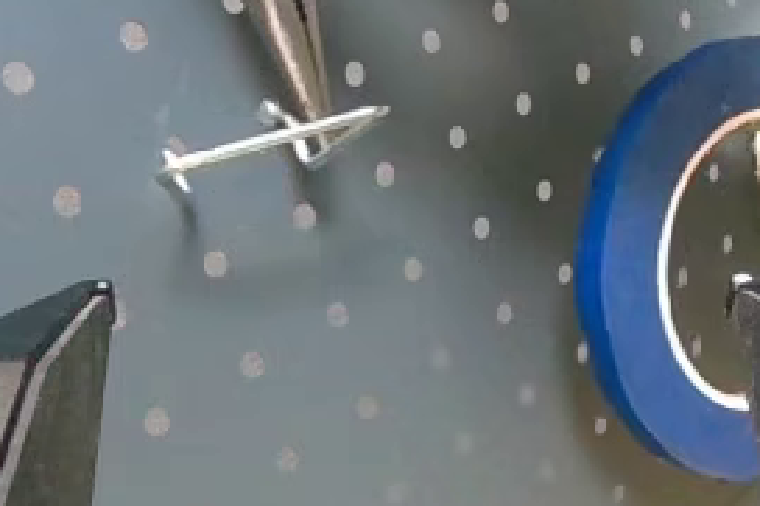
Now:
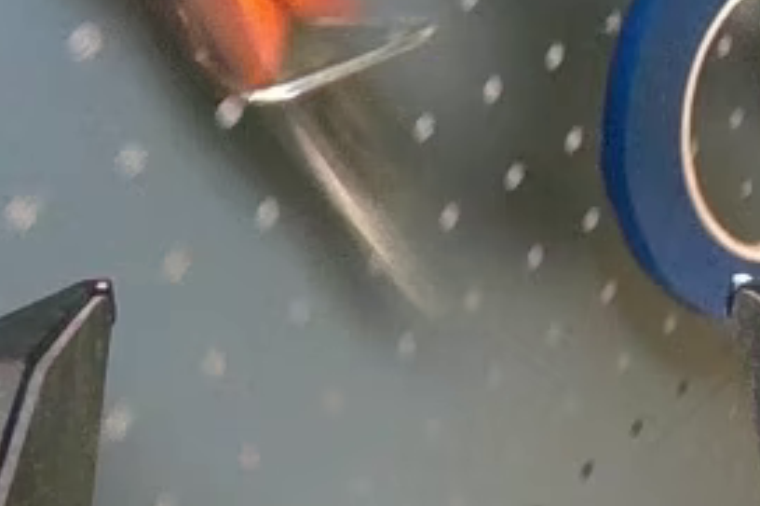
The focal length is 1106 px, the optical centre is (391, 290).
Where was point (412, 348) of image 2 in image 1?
[402, 496]
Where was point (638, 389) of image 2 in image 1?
out of view
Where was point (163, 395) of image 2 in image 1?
out of view
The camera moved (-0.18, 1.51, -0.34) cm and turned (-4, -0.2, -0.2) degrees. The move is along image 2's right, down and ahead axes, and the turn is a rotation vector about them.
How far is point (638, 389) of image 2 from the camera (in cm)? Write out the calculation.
Same point in image 1: out of view, so can't triangulate
Depth ~ 33.0 cm
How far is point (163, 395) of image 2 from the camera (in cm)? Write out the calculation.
Same point in image 1: out of view, so can't triangulate
Depth ~ 22.9 cm
